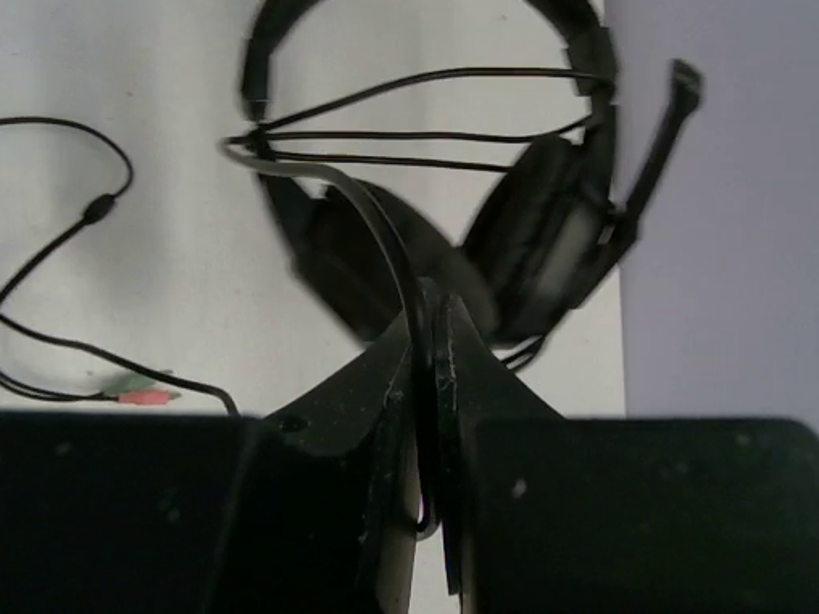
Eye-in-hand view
(1) Give the straight-line distance between the earcup at (503, 236) and the tool tip. (Unit: centimeters) Digits only.
Solution: 11.0
(2) Lateral shift needed to align the end effector with the headphones at (539, 247) in centimeters?
Solution: 3.6 right
(3) Forward gap along the gripper's axis between gripper tips and the headphones at (539, 247) in centimeters? Digits only.
Solution: 7.5
